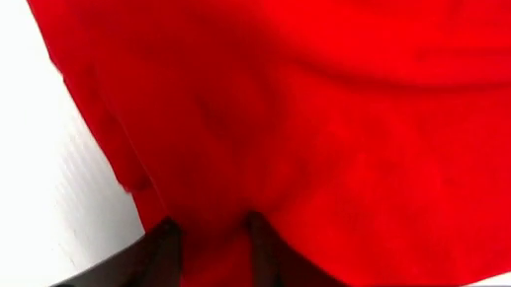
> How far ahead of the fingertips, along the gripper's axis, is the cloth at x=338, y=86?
The gripper's remaining advance to be level with the cloth at x=338, y=86 is 2.6 cm.
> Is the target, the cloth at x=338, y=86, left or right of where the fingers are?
Relative to my fingers, the cloth at x=338, y=86 is on my right.
